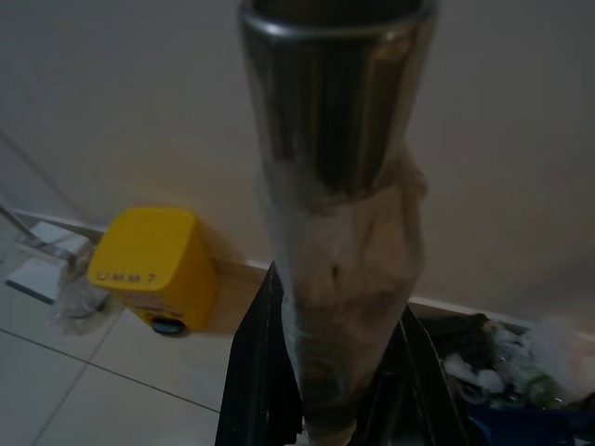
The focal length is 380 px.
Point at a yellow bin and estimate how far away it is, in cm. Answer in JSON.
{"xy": [174, 281], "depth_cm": 86.7}
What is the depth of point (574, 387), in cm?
78.1
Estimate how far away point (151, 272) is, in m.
0.87
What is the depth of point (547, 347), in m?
0.83
